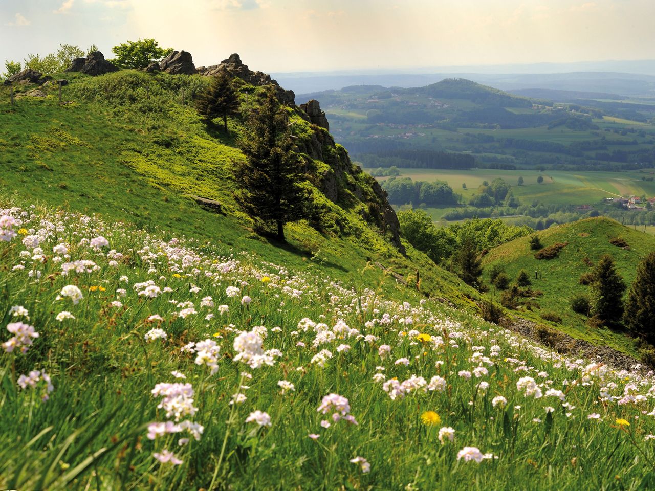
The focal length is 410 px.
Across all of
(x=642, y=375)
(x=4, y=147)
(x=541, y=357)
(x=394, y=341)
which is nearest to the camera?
(x=394, y=341)

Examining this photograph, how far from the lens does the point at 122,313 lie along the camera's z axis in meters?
4.43

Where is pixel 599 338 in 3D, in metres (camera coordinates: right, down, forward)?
(36.06, 12.38, 54.16)

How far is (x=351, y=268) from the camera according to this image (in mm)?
37406

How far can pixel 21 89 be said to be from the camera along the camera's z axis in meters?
55.1

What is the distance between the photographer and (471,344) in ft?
23.5

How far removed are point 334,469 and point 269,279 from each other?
8.05 metres

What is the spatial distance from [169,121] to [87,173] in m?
26.6

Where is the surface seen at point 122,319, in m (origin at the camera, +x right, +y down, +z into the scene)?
(-2.21, 0.80, 4.39)

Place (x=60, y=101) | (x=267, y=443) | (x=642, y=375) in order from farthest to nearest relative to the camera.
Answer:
(x=60, y=101) > (x=642, y=375) > (x=267, y=443)

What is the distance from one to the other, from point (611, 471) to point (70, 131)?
172ft

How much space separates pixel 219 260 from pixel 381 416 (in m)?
11.8

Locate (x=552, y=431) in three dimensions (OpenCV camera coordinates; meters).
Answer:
(2.20, 1.83, 4.00)

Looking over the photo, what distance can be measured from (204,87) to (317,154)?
79.5 feet

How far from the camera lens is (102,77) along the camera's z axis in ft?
217

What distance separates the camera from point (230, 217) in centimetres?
3819

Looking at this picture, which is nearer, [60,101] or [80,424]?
[80,424]

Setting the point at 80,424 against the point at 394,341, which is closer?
the point at 80,424

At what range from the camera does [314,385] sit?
390 centimetres

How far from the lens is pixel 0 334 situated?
329 centimetres

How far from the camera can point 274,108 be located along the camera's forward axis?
3631cm

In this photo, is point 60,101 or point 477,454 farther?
point 60,101

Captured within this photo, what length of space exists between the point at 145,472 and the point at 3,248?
4.33 metres
